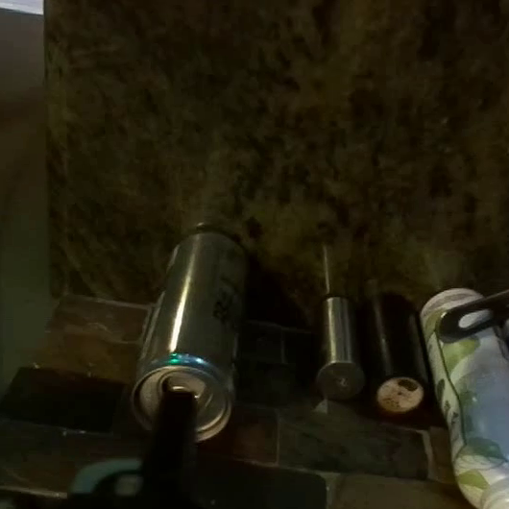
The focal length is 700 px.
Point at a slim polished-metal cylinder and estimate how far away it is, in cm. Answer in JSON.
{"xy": [340, 375], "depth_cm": 45.9}
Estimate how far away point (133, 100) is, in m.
0.44
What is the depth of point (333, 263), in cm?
50.3
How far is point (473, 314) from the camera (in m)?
0.47
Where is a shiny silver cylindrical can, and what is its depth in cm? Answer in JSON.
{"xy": [186, 363], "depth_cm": 37.3}
